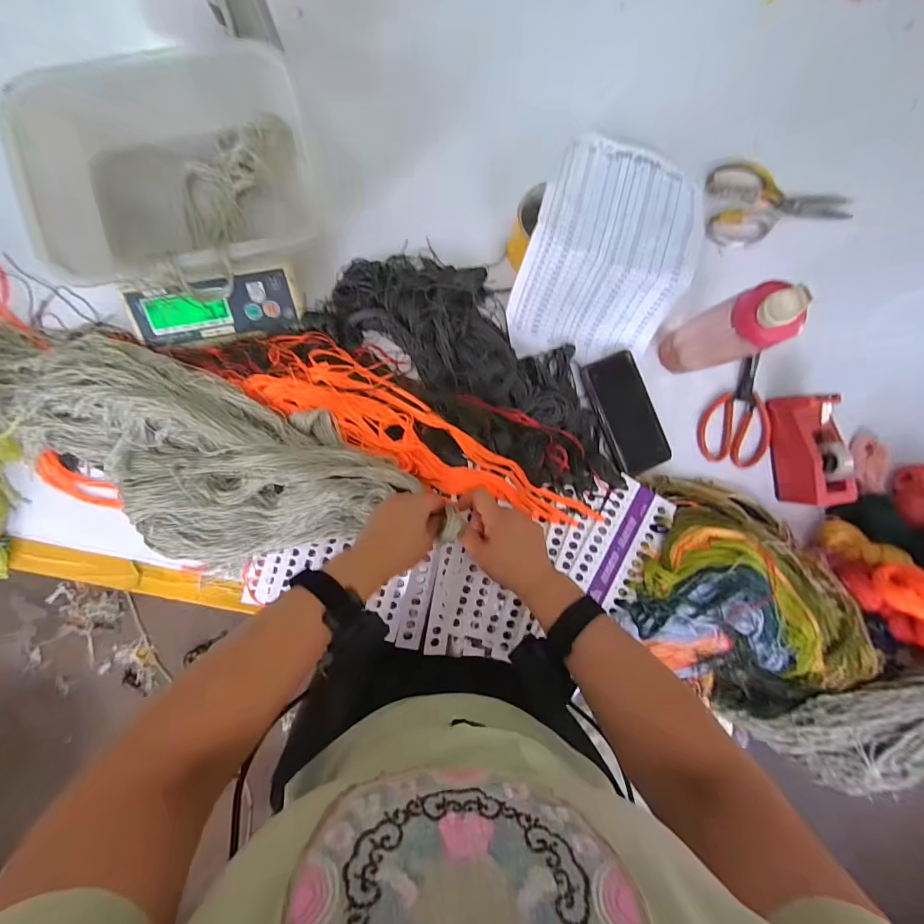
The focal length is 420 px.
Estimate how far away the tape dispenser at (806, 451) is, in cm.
58.3
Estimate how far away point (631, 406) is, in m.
0.58
